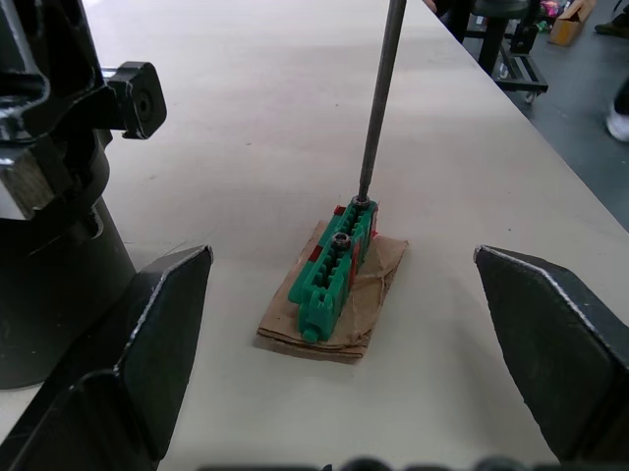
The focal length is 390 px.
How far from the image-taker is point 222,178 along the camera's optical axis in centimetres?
15.2

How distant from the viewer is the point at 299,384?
89 millimetres

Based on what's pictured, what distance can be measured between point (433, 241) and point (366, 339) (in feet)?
0.15

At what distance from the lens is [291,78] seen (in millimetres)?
230

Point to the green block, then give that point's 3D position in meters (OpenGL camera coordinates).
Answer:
(336, 268), at (0.006, -0.009, -0.098)

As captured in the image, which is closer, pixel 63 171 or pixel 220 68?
pixel 63 171

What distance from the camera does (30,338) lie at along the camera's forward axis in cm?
8.2

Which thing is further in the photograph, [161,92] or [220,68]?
[220,68]

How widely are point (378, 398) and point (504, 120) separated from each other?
16.3 centimetres

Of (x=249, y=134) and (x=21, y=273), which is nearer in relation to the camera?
(x=21, y=273)

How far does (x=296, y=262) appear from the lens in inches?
4.64

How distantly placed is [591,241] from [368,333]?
0.274 feet

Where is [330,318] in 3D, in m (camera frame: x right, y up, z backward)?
(0.004, -0.021, -0.093)

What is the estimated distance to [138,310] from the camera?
64 millimetres

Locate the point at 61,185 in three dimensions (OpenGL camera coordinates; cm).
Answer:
(-4.1, 0.7, -6.2)

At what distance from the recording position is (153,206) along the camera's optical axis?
137 mm

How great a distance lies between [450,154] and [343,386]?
0.12 meters

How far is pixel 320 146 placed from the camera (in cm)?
17.2
